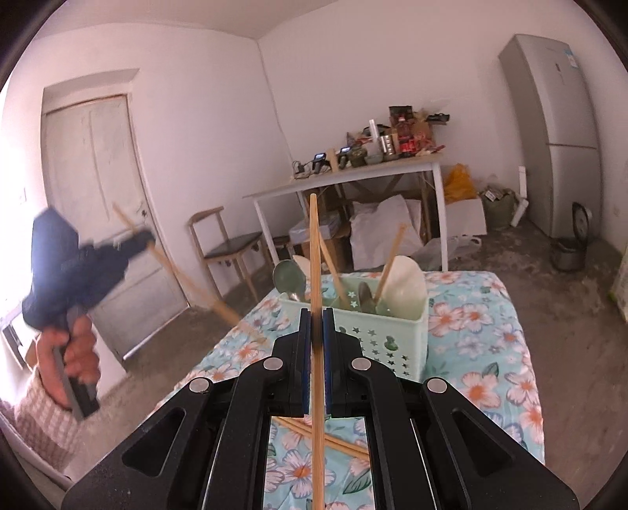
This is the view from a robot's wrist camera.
In camera coordinates, the green basket at pixel <393, 334> has a depth of 0.7 feet.
In camera coordinates, the surface at <426, 268> has a depth of 4.3 feet.
In camera coordinates, the surface at <364, 133> has a depth of 6.2 feet.
In camera coordinates, the surface at <317, 70> has a depth of 6.4 feet.
In camera coordinates, the surface at <158, 378> has a depth of 3.4 feet.
In camera coordinates, the surface at <232, 88> has a depth of 6.2 feet.
